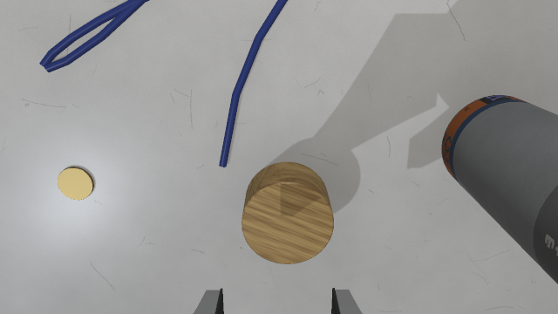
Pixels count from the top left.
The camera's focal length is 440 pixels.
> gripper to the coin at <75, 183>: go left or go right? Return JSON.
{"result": "left"}
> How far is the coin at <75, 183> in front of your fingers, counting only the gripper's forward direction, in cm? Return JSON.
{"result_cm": 7.7}
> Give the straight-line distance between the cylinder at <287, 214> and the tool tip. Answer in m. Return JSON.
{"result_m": 0.052}
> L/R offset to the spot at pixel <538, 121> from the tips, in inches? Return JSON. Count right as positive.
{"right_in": 4.2}
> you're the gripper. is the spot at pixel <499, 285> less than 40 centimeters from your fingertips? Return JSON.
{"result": true}
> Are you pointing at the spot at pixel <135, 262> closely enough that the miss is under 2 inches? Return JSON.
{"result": false}
